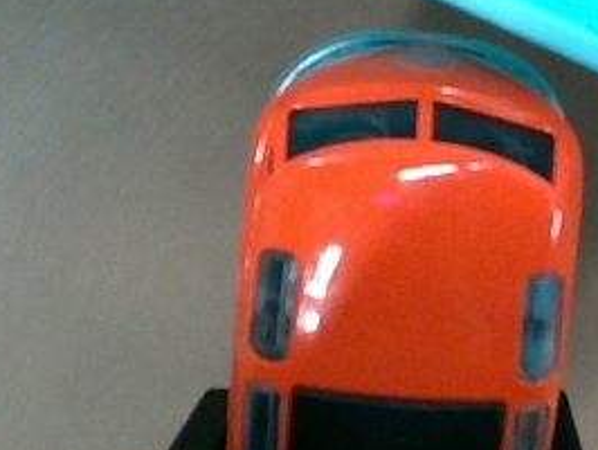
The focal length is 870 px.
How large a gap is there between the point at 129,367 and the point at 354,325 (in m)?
0.141

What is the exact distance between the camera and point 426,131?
109 millimetres

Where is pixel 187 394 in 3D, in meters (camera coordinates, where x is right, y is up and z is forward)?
(-0.028, -0.043, 0.241)

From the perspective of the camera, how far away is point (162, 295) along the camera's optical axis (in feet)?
0.762

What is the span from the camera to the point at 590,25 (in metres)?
0.126

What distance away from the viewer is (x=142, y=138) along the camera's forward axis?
219mm

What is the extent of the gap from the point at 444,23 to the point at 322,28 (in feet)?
0.096

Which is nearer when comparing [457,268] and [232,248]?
[457,268]

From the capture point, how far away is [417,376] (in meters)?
0.110

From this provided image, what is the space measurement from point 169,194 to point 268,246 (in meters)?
0.115

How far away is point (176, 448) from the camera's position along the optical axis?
14.5 centimetres

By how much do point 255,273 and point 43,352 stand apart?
140 mm

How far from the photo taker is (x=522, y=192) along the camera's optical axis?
106 mm

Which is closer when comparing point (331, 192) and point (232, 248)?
point (331, 192)

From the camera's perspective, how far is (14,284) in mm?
233

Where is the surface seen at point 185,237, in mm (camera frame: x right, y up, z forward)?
(-27, -3, 227)

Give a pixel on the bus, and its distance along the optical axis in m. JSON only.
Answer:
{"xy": [396, 298], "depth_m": 0.108}

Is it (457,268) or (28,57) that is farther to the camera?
(28,57)
